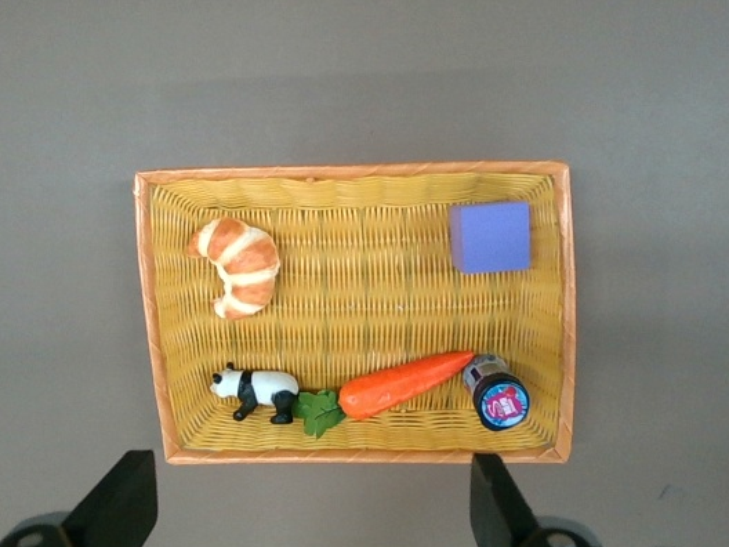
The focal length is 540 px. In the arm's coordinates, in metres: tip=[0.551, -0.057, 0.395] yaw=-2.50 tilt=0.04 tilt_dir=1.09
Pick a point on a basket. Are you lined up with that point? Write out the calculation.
Basket: pixel (372, 293)
Spot straight below the gripper: (350, 302)
Error right in the image ~ 0.022 m
Error up in the image ~ 0.010 m
Image right, in the arm's axes = (cos(yaw), sin(yaw)) = (cos(-2.50), sin(-2.50)) = (-0.801, -0.598)
Image up, in the arm's axes = (-sin(yaw), cos(yaw)) = (0.598, -0.801)
Move = error right * image right + error up * image up = 0.022 * (-0.801, -0.598) + 0.010 * (0.598, -0.801) = (-0.012, -0.021) m
Target = tip + move = (0.551, -0.057) + (-0.012, -0.021) = (0.539, -0.078) m
Length of the move = sqrt((-0.012)**2 + (-0.021)**2) = 0.024 m
Lined up (within 0.02 m)? 0.024 >= 0.02, so no
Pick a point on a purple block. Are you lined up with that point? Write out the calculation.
Purple block: pixel (488, 234)
Spot straight below the gripper: (350, 302)
Error right in the image ~ 0.126 m
Error up in the image ~ 0.069 m
Image right, in the arm's axes = (cos(yaw), sin(yaw)) = (cos(-2.50), sin(-2.50)) = (-0.801, -0.598)
Image up, in the arm's axes = (-sin(yaw), cos(yaw)) = (0.598, -0.801)
Move = error right * image right + error up * image up = 0.126 * (-0.801, -0.598) + 0.069 * (0.598, -0.801) = (-0.060, -0.131) m
Target = tip + move = (0.551, -0.057) + (-0.060, -0.131) = (0.491, -0.188) m
Length of the move = sqrt((-0.060)**2 + (-0.131)**2) = 0.144 m
Lined up (within 0.02 m)? 0.144 >= 0.02, so no
